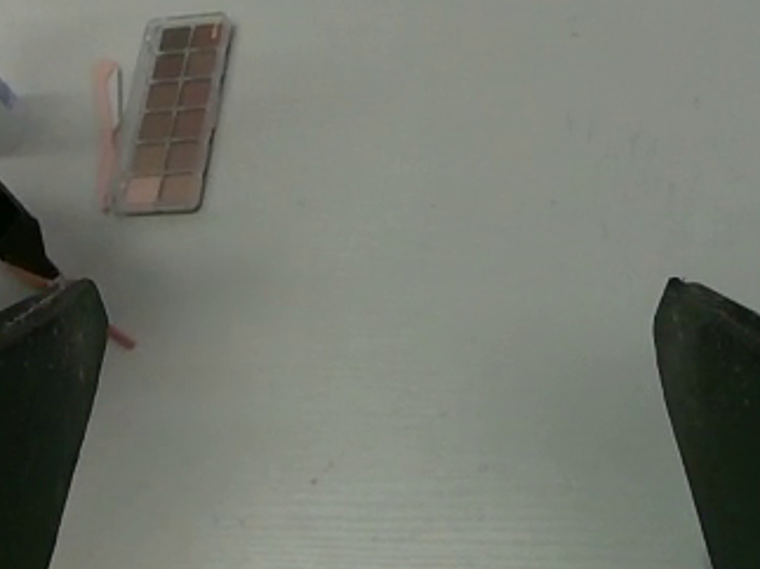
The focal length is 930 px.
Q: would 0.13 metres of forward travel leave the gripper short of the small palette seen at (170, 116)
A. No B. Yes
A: B
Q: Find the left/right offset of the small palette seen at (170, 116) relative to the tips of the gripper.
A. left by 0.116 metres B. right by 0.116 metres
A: A
